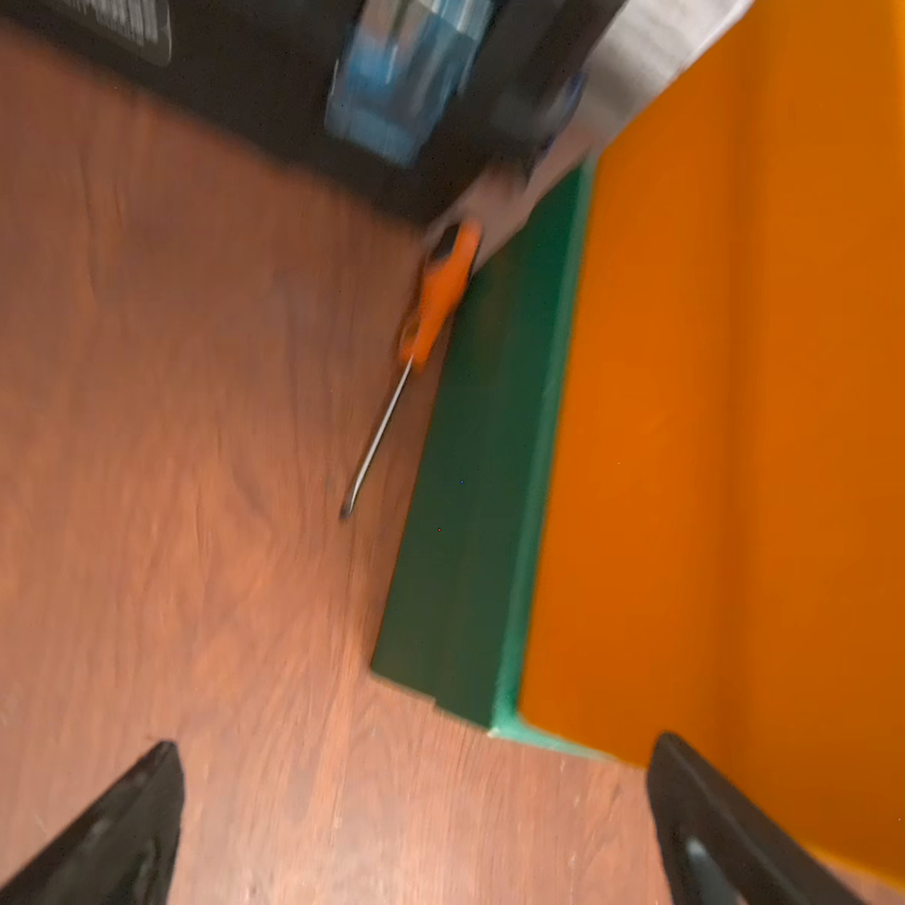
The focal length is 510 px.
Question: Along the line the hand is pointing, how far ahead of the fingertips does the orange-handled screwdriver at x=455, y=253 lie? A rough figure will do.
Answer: 0.29 metres ahead.

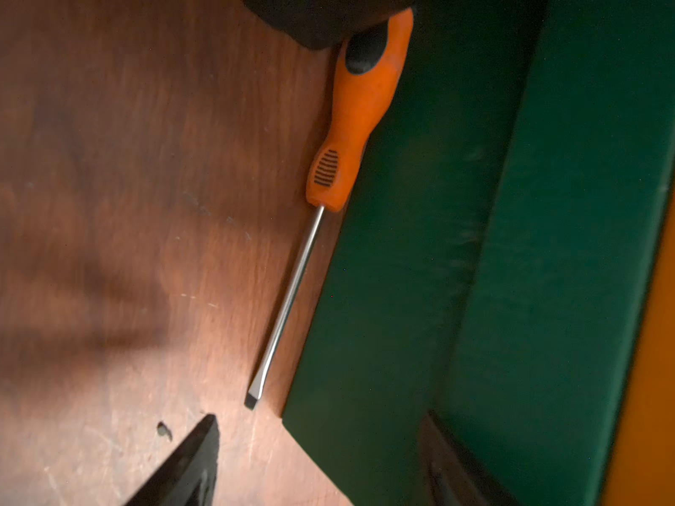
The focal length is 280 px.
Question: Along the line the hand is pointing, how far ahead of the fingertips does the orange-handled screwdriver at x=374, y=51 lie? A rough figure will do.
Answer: 0.08 metres ahead.

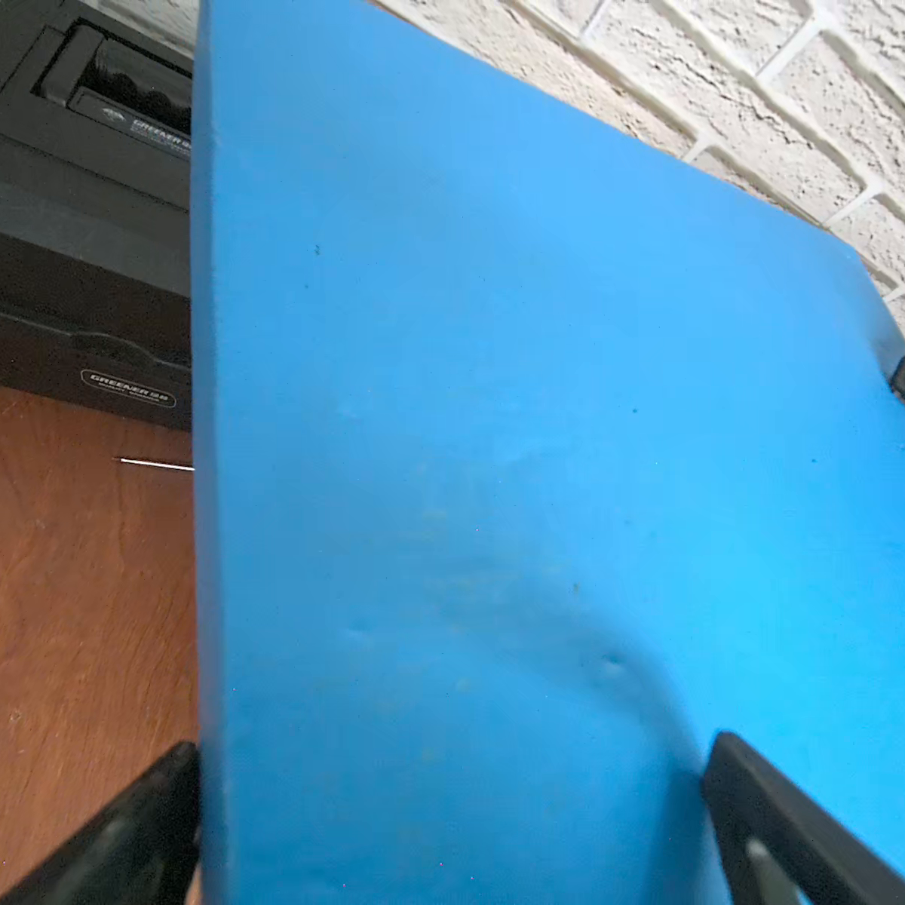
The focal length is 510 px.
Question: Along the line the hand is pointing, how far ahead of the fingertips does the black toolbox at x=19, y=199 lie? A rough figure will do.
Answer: 0.23 metres ahead.

